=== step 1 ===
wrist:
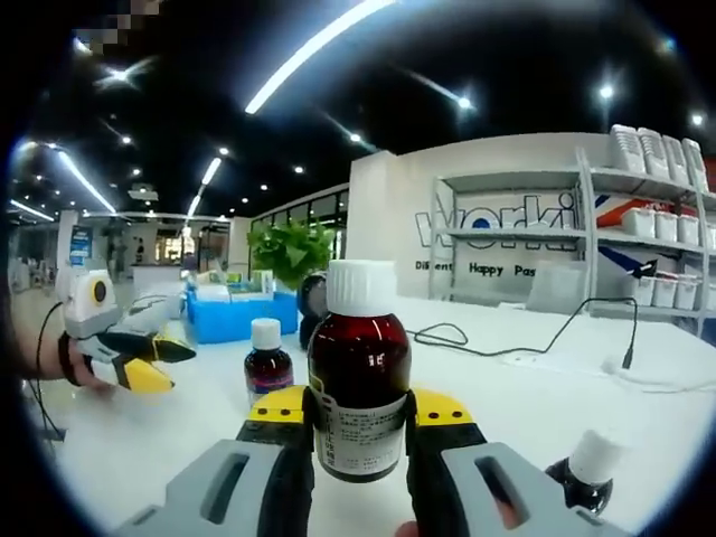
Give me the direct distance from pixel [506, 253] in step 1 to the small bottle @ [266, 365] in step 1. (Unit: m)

2.6 m.

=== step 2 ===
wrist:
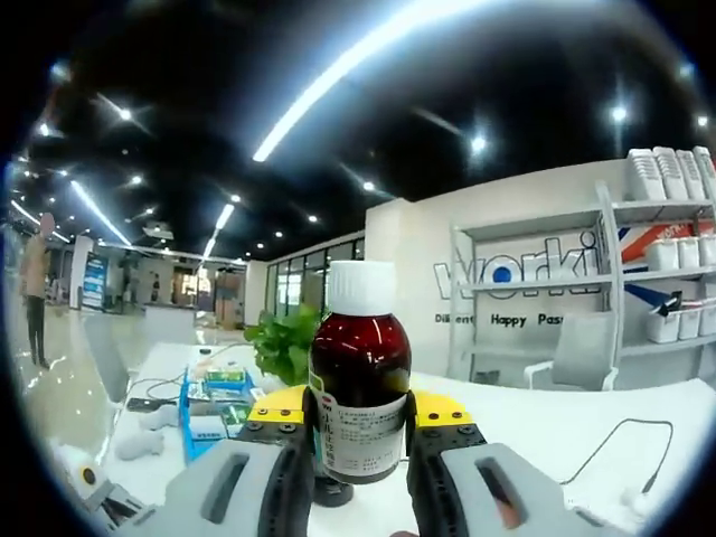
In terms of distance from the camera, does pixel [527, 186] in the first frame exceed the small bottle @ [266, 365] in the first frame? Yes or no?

Yes.

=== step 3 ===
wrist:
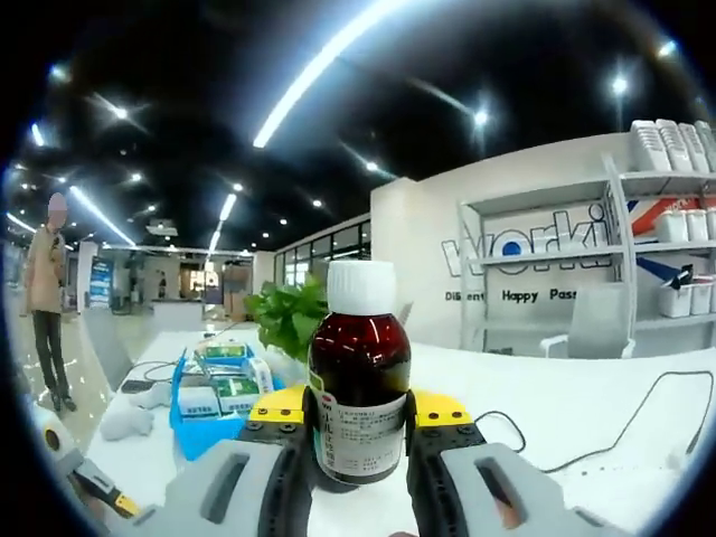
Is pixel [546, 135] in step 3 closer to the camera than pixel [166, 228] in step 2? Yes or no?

Yes.

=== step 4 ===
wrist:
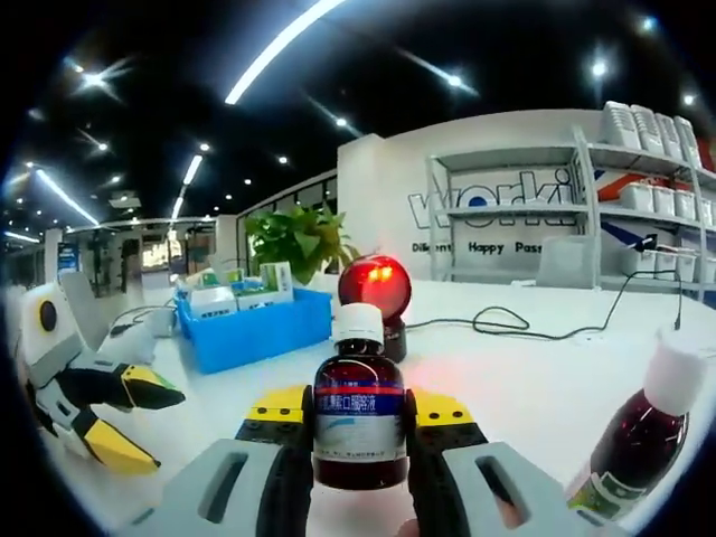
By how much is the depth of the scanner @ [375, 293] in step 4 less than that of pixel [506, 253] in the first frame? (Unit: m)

2.0 m.

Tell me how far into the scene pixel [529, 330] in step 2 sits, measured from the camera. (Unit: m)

1.9 m.

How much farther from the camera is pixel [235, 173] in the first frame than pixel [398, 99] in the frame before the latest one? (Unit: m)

2.2 m.

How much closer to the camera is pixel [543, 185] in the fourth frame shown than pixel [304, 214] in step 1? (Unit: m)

3.5 m.

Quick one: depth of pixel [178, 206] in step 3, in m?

3.7 m.

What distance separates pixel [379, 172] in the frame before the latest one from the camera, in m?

3.2 m.

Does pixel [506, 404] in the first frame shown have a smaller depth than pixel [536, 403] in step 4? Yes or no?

No.

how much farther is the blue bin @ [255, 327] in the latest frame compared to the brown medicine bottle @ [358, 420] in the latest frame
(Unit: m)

0.2 m.

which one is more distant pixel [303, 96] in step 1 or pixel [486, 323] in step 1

Pixel [303, 96] in step 1.

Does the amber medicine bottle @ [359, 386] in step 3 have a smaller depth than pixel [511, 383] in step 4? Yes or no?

Yes.

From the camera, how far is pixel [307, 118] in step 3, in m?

2.1 m.

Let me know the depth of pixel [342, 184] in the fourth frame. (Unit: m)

3.2 m.

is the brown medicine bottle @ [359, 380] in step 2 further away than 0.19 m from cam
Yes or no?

No.

